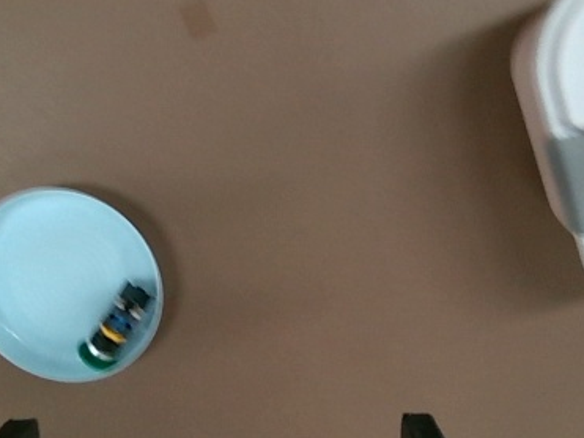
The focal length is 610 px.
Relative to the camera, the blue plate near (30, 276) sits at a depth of 22.0 inches.
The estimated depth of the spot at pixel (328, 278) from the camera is 21.8 inches.
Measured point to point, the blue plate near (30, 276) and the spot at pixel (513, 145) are 17.6 inches apart.
